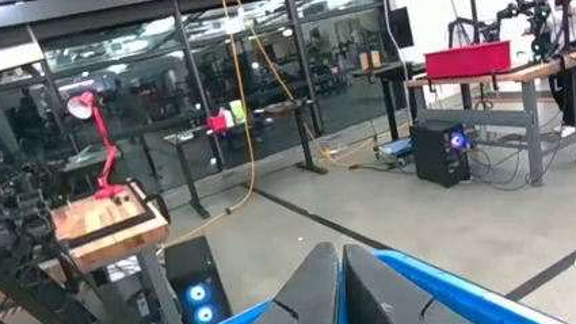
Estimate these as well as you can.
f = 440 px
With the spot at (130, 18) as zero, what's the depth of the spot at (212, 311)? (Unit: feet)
about -9.5 ft
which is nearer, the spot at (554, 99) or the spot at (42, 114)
the spot at (554, 99)
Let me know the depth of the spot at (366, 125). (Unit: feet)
about 19.1 ft
